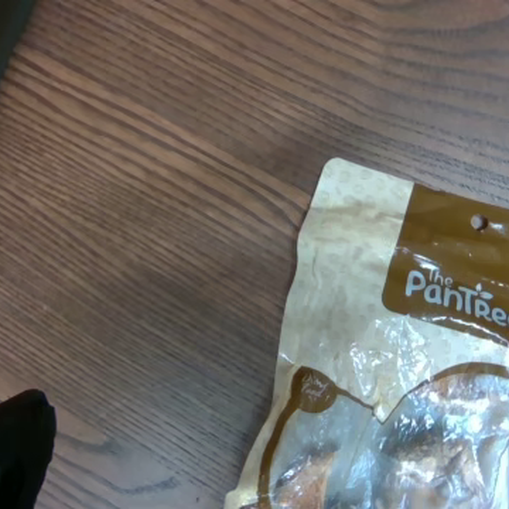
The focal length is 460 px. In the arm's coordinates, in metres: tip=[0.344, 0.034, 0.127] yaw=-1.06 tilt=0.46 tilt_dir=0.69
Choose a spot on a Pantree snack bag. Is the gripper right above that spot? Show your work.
Pantree snack bag: at (461, 310)
Where the gripper would land: (308, 326)
Offset right in the picture ≈ 0.067 m
Offset up in the picture ≈ 0.011 m
Picture right, in the arm's axes = (cos(yaw), sin(yaw)) = (cos(-1.06), sin(-1.06)) = (0.489, -0.872)
Picture up, in the arm's axes = (-sin(yaw), cos(yaw)) = (0.872, 0.489)
Move = offset right * picture right + offset up * picture up = 0.067 * (0.489, -0.872) + 0.011 * (0.872, 0.489) = (0.042, -0.053) m
New position = tip + move = (0.344, 0.034) + (0.042, -0.053) = (0.386, -0.019) m
Length of the move = sqrt(0.042^2 + (-0.053)^2) = 0.068 m
Lined up (within 0.02 m)? 0.068 >= 0.02, so no
